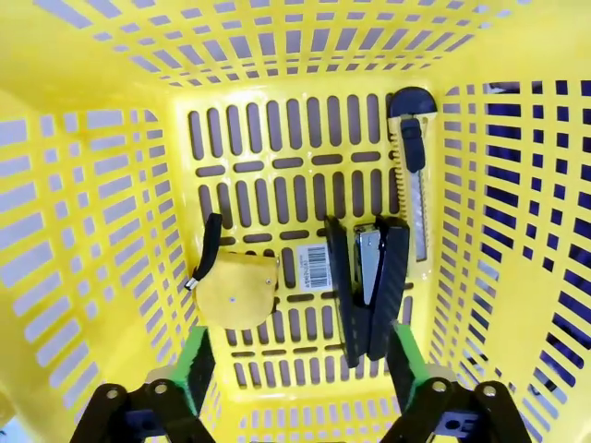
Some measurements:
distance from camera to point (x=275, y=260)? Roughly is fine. approximately 24 cm
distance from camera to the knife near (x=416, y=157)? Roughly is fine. approximately 22 cm
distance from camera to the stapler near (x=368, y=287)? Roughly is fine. approximately 24 cm
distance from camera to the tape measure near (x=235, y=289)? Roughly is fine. approximately 24 cm
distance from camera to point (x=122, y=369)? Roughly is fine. approximately 15 cm
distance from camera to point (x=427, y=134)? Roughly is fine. approximately 22 cm
